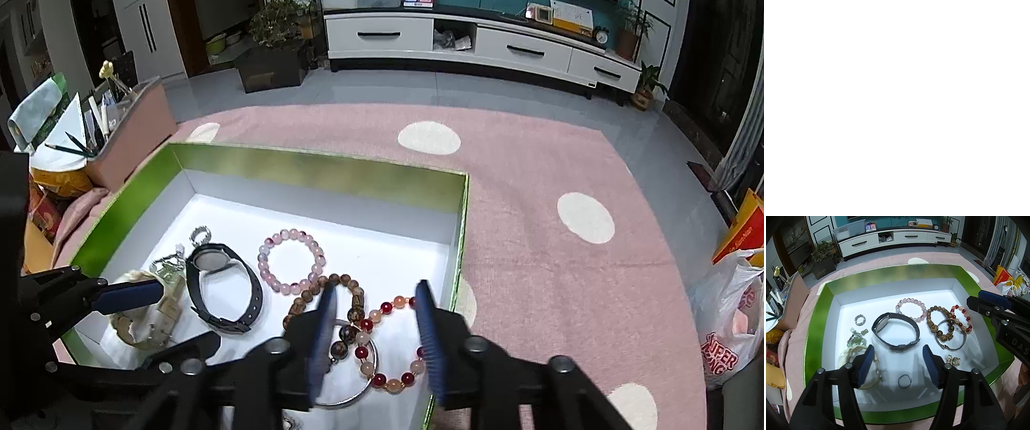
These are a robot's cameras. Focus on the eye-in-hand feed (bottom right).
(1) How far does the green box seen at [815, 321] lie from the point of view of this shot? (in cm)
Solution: ~11.4 cm
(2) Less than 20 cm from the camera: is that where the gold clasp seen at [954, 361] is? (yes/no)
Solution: yes
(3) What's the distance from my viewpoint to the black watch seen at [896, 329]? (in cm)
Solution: ~17.2 cm
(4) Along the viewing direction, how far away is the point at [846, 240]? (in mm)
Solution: ~971 mm
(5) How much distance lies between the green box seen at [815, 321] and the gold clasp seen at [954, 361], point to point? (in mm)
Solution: ~216 mm
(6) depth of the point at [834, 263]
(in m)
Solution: ~1.083 m
